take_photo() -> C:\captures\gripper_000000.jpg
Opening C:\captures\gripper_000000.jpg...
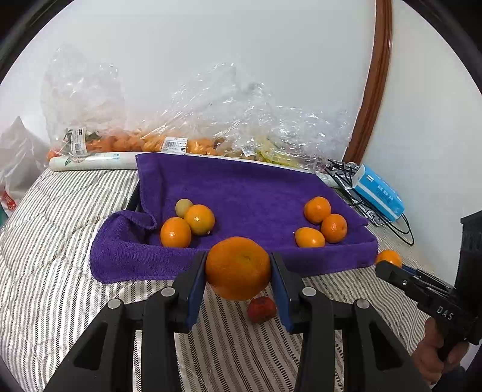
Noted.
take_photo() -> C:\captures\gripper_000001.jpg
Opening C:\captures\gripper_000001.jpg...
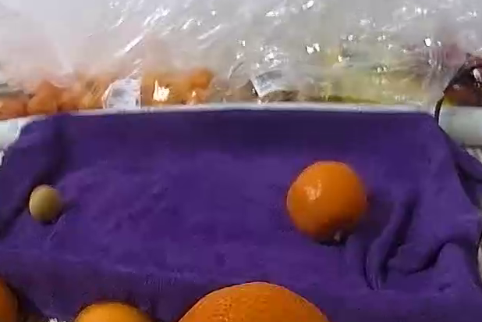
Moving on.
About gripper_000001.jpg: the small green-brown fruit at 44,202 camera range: 32 centimeters
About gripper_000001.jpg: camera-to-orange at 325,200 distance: 25 centimeters
